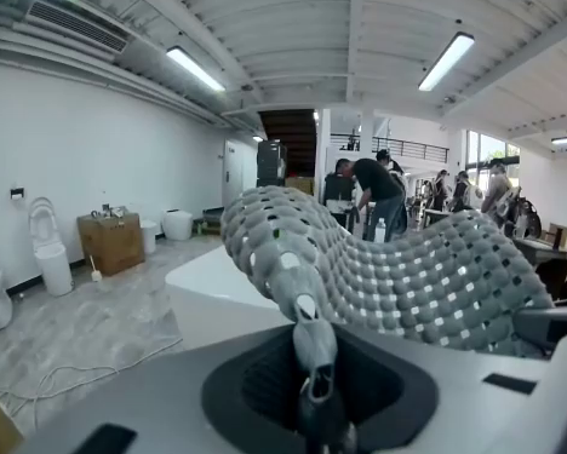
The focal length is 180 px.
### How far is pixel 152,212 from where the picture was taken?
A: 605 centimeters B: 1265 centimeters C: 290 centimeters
C

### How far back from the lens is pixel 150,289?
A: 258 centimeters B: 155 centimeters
B

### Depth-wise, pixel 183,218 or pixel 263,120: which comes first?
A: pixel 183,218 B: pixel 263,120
A

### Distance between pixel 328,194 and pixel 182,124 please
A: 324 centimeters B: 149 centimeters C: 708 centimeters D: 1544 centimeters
A

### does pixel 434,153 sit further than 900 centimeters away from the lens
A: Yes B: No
B

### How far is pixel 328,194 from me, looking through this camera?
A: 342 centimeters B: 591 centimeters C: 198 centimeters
A

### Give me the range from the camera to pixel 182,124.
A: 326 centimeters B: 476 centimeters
A

